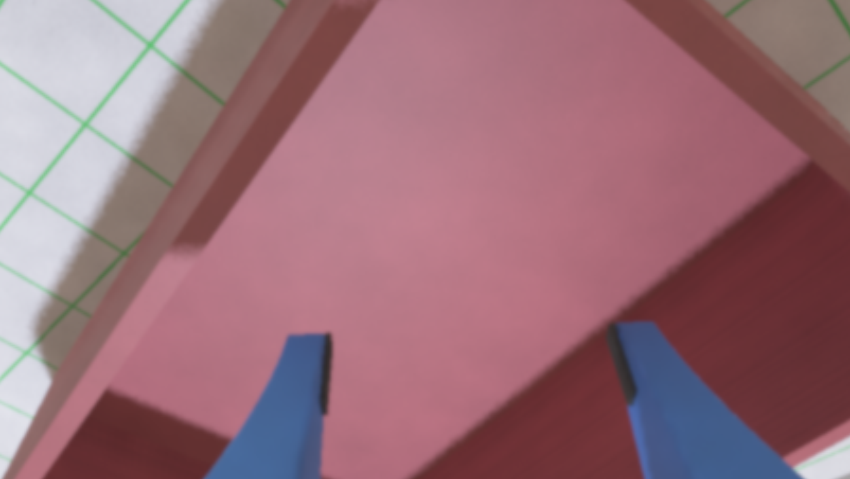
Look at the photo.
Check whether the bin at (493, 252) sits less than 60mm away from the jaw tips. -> no
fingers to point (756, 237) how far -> 123mm
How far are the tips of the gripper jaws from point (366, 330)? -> 117mm
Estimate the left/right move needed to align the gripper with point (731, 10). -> right 72mm
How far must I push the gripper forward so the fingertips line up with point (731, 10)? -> 84mm
